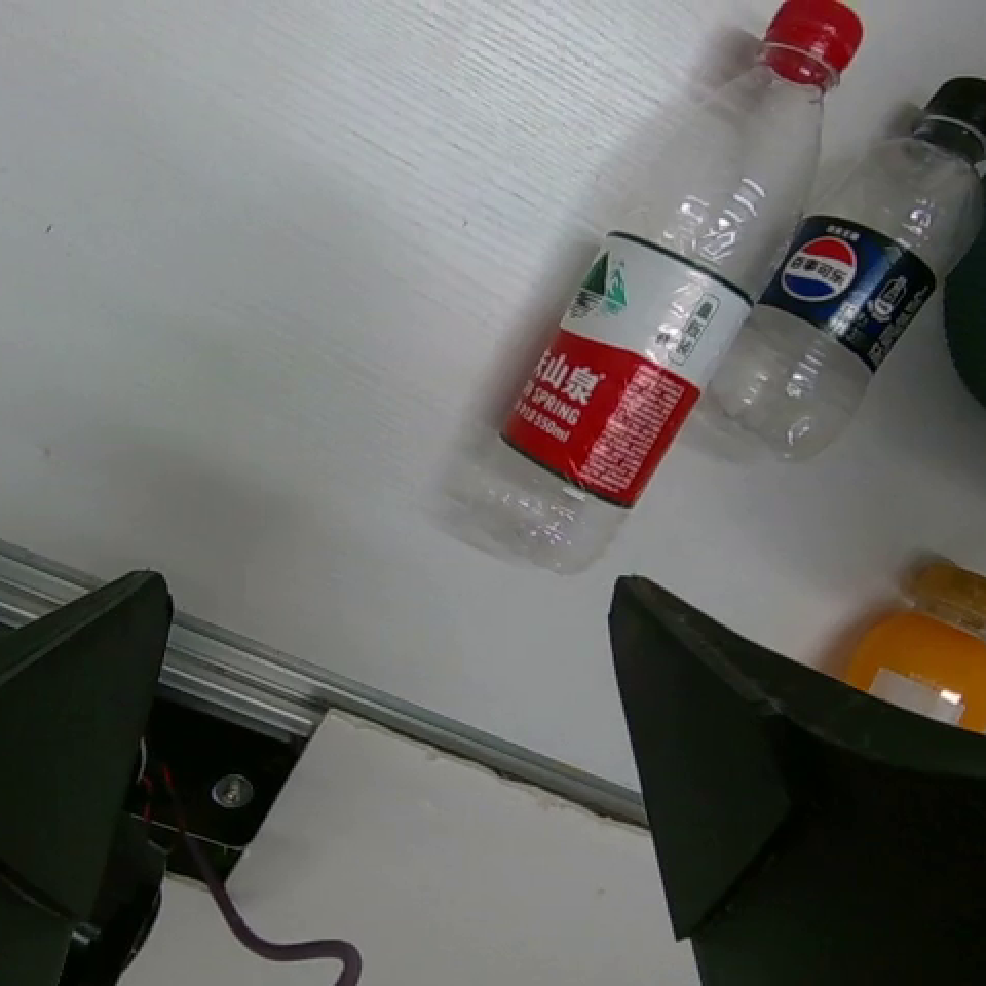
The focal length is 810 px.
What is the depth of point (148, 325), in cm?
33.2
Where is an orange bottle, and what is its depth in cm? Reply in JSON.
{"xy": [925, 658], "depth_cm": 37.2}
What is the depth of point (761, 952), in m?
0.085
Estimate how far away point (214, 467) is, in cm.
35.5
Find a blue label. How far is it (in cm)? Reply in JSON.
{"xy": [847, 278], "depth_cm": 30.4}
